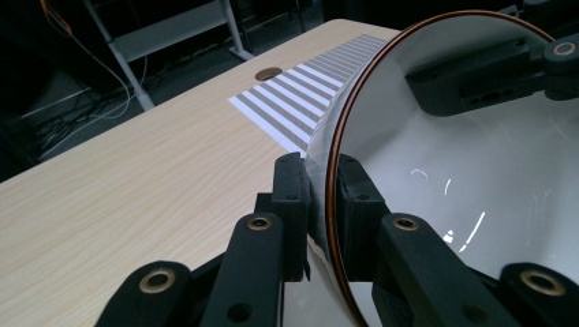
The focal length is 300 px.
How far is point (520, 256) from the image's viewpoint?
14.8cm

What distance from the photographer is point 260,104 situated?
456 mm

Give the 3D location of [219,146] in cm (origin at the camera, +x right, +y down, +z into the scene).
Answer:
(-9.4, -2.3, 39.7)

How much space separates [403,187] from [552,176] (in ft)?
0.21

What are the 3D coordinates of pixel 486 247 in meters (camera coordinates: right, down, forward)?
(0.102, 0.043, 0.152)

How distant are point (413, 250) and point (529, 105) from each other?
0.321 feet

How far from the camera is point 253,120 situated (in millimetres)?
426

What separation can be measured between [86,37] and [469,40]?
2063 millimetres

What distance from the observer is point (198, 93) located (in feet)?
1.71

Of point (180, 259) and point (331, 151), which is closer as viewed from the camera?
point (331, 151)

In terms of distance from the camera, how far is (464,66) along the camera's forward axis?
93 mm

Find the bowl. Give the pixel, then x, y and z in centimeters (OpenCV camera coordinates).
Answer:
(463, 169), at (8.6, 0.3, 14.6)

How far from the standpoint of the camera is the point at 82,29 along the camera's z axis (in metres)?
1.61

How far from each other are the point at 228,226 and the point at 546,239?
0.805 ft

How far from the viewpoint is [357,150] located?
5.04 inches

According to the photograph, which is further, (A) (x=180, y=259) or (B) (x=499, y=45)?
(A) (x=180, y=259)

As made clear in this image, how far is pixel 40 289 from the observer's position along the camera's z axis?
0.28 m
